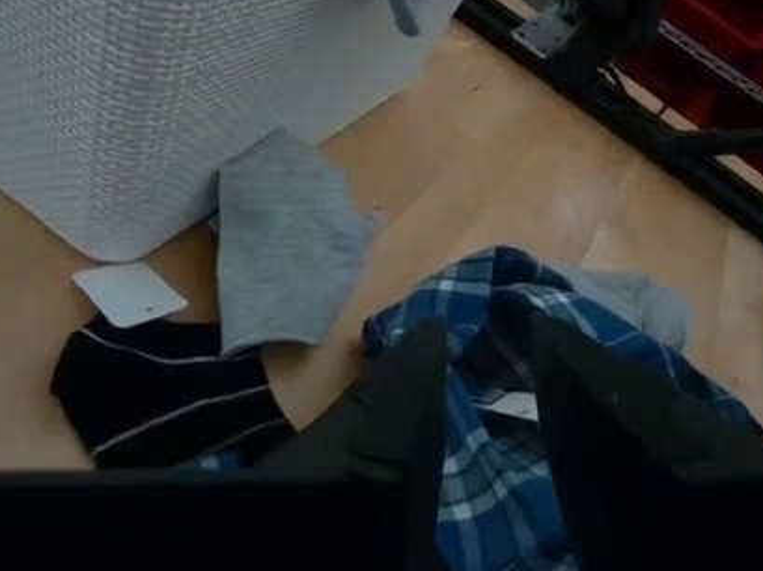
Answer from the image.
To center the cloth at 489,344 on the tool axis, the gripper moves 0.5 inches right and 3.0 inches down.
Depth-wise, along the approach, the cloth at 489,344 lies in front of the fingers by 5.3 inches.
